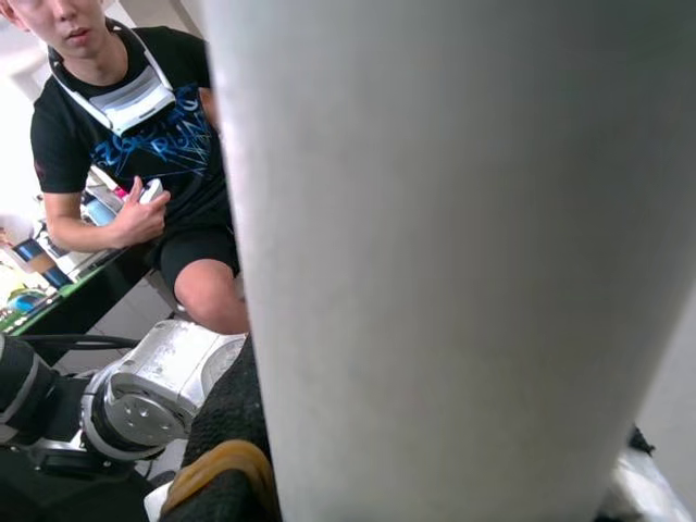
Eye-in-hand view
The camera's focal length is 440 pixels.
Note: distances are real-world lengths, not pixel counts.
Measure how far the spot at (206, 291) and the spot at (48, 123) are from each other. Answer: 50.5 centimeters
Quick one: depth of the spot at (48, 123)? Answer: 94.2 centimeters
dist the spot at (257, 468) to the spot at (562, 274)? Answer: 5.1 centimeters
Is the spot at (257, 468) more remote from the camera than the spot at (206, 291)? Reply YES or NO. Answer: NO
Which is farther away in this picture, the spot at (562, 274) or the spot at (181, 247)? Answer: the spot at (181, 247)
